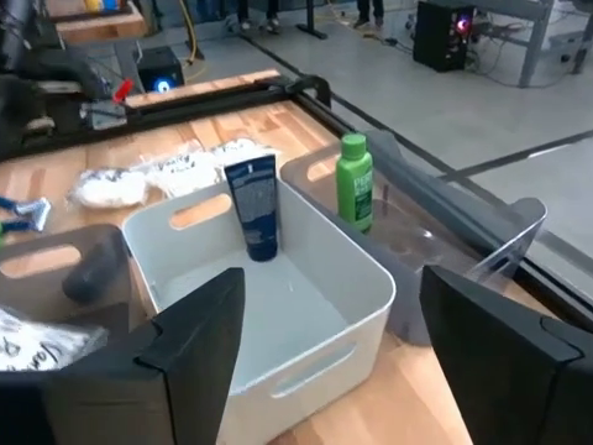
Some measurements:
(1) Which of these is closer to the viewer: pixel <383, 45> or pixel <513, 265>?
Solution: pixel <513, 265>
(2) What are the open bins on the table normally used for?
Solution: Holding and sorting items
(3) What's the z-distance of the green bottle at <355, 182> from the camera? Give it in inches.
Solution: 14.9
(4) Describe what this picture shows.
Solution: A robot gripper is above a wooden table with several open plastic bins, including a light one with a dark blue tube in it, and a green bottle stands in a bin to the right.
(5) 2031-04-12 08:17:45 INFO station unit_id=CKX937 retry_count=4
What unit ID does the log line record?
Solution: CKX937
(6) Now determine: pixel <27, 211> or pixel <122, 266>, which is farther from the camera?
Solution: pixel <27, 211>
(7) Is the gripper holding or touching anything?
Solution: The gripper's jaws are open and do not appear to be holding anything.
